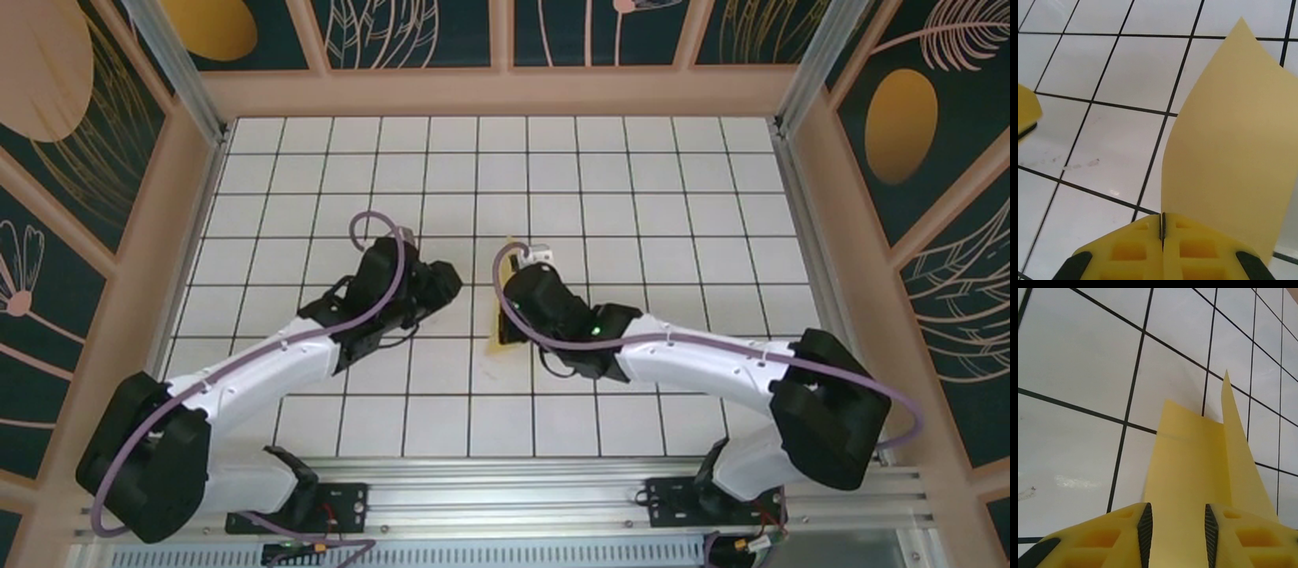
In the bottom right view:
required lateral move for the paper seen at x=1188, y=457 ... right
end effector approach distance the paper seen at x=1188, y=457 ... 6.0 inches
